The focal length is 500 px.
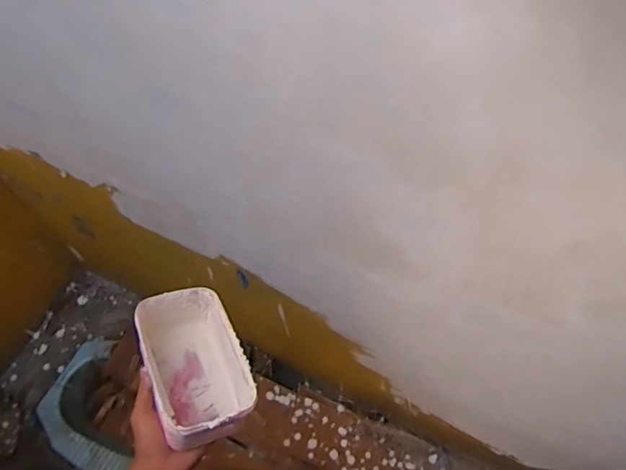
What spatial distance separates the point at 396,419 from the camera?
4.951ft

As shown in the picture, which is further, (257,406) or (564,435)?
(257,406)

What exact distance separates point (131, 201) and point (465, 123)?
0.734m

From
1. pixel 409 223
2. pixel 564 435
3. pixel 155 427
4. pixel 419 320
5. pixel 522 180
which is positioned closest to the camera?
pixel 522 180

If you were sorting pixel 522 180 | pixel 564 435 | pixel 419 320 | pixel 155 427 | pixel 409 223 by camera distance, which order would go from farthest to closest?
pixel 564 435, pixel 419 320, pixel 409 223, pixel 155 427, pixel 522 180

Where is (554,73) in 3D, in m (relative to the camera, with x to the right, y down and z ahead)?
(0.185, -0.123, 0.381)

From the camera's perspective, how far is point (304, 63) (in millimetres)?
515

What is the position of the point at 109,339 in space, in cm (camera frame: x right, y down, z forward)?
(-66.4, 33.9, 162.2)

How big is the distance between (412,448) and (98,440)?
94.0 centimetres

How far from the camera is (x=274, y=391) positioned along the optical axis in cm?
149.5

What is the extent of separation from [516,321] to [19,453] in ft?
4.547

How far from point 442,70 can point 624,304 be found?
365mm

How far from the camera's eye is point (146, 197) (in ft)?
3.095

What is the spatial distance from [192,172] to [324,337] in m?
0.772

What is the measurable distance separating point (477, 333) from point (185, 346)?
468 millimetres

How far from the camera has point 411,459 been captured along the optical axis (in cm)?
146.5

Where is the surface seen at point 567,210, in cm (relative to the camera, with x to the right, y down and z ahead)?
(25.9, -2.5, 50.6)

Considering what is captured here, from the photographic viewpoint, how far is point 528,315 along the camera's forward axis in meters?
0.699

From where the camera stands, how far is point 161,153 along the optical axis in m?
0.749

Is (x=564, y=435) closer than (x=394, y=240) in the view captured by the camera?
No

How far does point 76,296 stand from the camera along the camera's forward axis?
159.5 centimetres

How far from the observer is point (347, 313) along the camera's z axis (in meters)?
0.990
